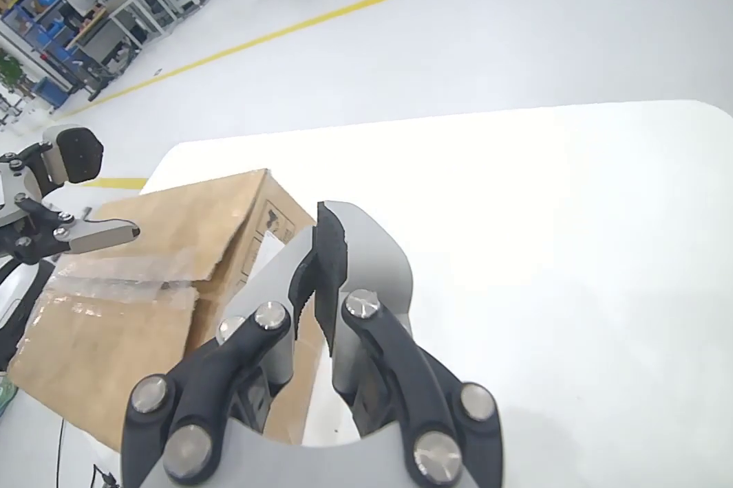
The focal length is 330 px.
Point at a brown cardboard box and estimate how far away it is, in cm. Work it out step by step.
Position in the image: (117, 315)
Opposite edges: (44, 404), (242, 174)
Size in pixels = √((242 - 44)² + (404 - 174)²) = 303 px
Real size ≈ 28.1 cm
Distance = focal length × real size / size in pixels = 330 × 28.1 / 303 = 30.6 cm
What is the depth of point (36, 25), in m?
4.328
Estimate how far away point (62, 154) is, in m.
0.301
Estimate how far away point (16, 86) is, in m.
4.935
